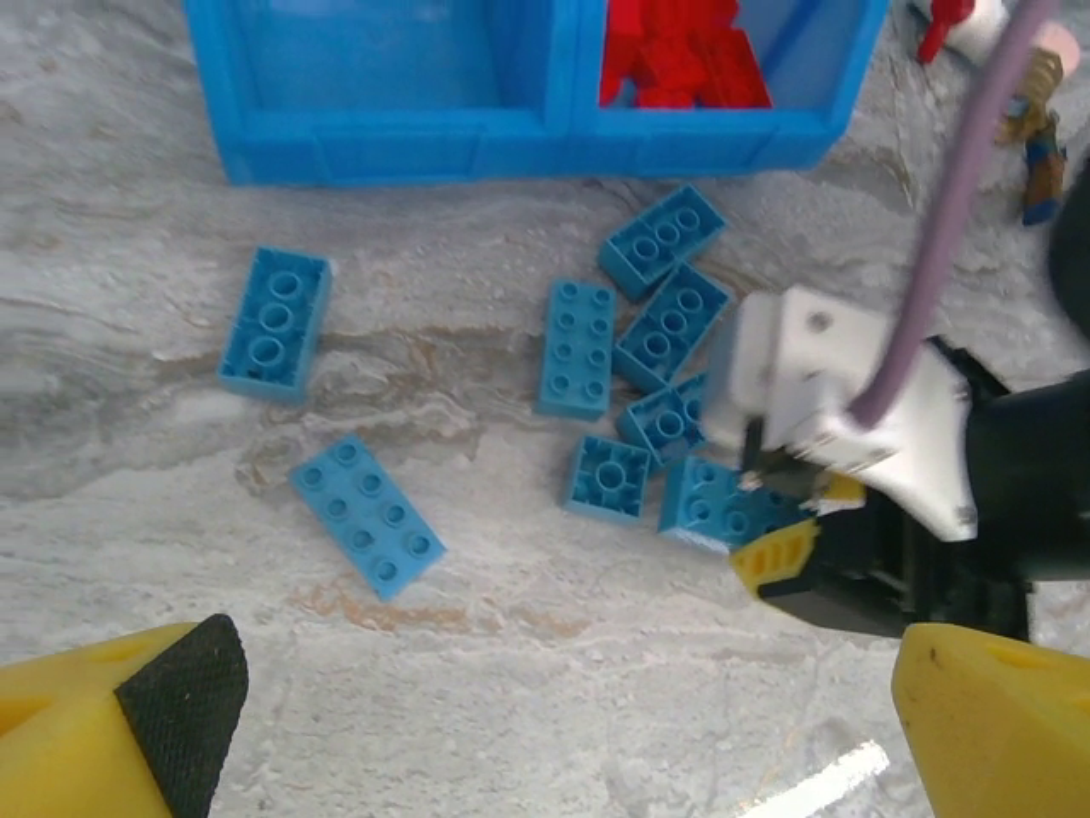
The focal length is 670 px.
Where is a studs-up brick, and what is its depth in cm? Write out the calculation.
Location: (573, 387)
Endpoints: (546, 346), (610, 354)
Apparent size = √((610 - 546)² + (354 - 346)²) = 64 px
Actual size ≈ 3.0 cm
Distance = focal length × actual size / apparent size = 670 × 3.0 / 64 = 31.4 cm
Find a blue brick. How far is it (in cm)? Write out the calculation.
Location: (349, 493)
Endpoints: (319, 455), (416, 578)
Apparent size = √((416 - 319)² + (578 - 455)²) = 157 px
Actual size ≈ 6.4 cm
Distance = focal length × actual size / apparent size = 670 × 6.4 / 157 = 27.3 cm
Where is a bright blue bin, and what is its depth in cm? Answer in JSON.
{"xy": [331, 92], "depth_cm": 35.0}
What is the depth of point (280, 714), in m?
0.256
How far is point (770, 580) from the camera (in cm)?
24.1
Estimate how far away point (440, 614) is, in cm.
28.1
